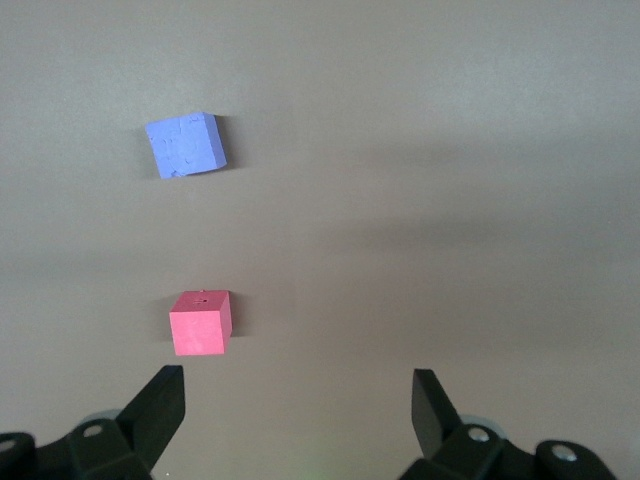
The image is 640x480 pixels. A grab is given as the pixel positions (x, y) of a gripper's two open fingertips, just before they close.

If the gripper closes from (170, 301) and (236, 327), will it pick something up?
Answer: Yes

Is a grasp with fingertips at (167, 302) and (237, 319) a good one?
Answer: Yes

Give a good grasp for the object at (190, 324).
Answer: [[169, 308], [234, 337]]

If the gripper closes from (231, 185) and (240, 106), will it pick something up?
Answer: No

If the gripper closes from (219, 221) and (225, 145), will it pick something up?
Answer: No

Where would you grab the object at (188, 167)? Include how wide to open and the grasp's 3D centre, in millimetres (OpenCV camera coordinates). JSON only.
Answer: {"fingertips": [[176, 112], [199, 176]], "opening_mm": 73, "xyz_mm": [-151, -111, 433]}

